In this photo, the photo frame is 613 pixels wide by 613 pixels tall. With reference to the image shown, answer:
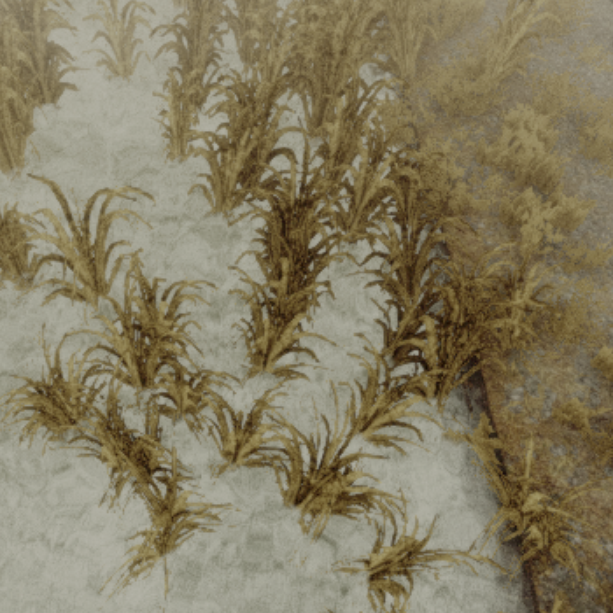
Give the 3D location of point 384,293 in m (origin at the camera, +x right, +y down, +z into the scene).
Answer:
(0.79, -0.16, 6.21)

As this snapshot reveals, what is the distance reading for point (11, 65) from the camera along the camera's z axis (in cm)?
538

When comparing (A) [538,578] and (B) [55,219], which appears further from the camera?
(A) [538,578]

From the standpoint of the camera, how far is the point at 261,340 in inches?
178

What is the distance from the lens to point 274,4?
24.4ft

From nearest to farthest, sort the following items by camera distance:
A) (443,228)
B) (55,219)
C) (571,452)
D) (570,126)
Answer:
(55,219) → (571,452) → (443,228) → (570,126)

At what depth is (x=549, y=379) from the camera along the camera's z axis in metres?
5.51

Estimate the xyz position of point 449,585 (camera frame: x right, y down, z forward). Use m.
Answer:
(1.09, 2.21, 4.78)

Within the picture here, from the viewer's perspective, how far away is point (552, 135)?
690 cm

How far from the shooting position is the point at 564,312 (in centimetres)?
552

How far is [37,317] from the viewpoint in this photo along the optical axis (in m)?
5.29

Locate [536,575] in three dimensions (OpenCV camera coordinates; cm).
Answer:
(172, 206, 472)

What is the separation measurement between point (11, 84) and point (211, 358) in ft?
12.1

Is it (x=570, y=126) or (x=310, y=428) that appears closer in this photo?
(x=310, y=428)

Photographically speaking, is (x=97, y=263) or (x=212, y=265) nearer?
(x=97, y=263)

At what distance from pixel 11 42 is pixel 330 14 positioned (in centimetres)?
350

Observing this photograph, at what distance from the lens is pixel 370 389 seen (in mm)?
4513

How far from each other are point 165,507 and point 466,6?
25.0 ft

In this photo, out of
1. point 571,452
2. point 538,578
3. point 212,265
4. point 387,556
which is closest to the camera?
point 387,556

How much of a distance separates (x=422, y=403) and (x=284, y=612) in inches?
87.0

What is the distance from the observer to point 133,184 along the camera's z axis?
21.0ft

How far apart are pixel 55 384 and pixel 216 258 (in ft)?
8.54

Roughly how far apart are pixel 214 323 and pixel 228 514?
6.02ft
